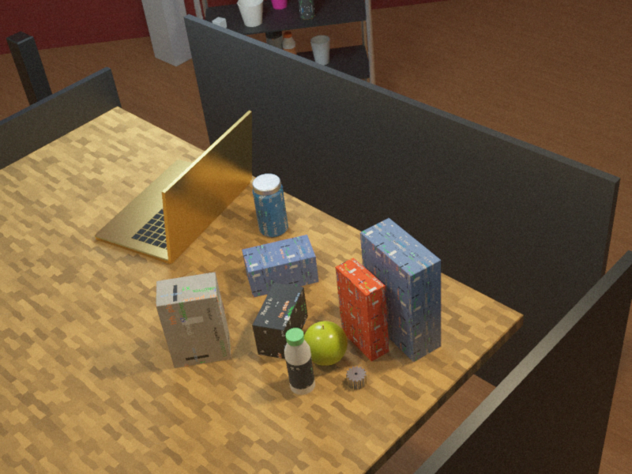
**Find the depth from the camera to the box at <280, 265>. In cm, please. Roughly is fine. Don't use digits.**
one hundred sixty-nine centimetres

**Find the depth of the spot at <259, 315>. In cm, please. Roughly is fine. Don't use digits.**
one hundred fifty-seven centimetres

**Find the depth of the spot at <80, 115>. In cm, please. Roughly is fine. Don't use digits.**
two hundred twenty-eight centimetres

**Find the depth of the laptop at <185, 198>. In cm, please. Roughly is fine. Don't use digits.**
one hundred seventy-seven centimetres

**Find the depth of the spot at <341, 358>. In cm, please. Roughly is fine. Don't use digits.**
one hundred fifty-six centimetres

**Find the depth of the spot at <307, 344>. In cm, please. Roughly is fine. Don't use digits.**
one hundred fifty-four centimetres

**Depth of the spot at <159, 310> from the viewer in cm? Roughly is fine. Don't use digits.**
one hundred fifty centimetres

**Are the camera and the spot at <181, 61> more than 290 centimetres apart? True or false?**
true

